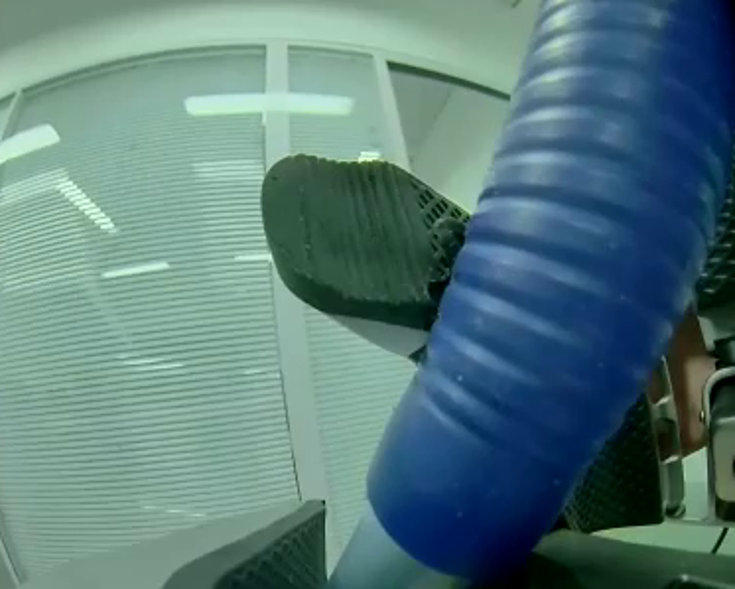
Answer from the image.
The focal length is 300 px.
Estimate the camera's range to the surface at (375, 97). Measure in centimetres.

About 121.9 centimetres from the camera.

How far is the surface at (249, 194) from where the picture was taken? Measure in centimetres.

Looks like 95.7 centimetres.

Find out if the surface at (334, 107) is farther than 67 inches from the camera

No

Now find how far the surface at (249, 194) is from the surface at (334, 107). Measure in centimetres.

It's about 52.7 centimetres.

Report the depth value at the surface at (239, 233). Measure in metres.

It's 0.917 metres away.

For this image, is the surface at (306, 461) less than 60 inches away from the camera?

Yes

